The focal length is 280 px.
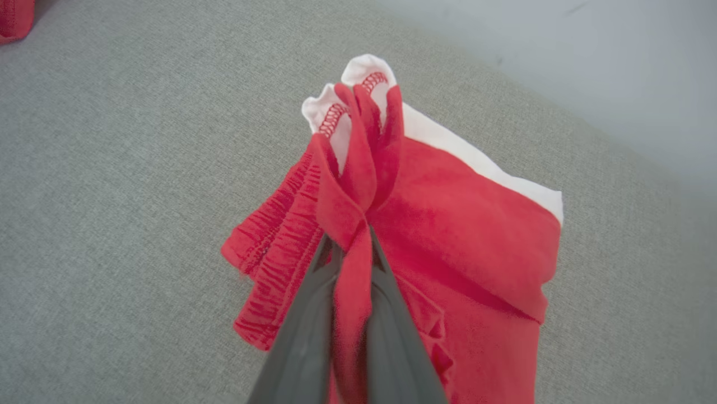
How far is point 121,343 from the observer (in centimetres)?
14.6

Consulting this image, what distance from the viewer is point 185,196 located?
0.164m

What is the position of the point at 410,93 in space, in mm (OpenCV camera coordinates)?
(38, -95, 198)

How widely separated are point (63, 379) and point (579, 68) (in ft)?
1.748

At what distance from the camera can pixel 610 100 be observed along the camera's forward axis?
31.6cm

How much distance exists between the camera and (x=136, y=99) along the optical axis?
0.180m

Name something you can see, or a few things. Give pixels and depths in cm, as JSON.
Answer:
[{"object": "garment", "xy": [465, 224], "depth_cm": 12.2}]

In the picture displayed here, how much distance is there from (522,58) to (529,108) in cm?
18.4

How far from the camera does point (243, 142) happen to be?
0.176 metres

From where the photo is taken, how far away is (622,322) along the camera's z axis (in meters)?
0.163

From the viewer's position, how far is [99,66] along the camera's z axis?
186 mm

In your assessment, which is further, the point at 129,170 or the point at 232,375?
the point at 129,170

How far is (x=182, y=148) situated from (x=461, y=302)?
187mm

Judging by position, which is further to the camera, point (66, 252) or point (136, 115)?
point (136, 115)

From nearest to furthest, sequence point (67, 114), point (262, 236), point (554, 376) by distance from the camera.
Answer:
point (262, 236) < point (554, 376) < point (67, 114)

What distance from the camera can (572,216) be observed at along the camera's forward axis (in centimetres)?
18.1

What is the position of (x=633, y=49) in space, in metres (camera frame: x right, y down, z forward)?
(0.286, -0.181, 0.263)

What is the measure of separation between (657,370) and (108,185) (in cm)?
36.1
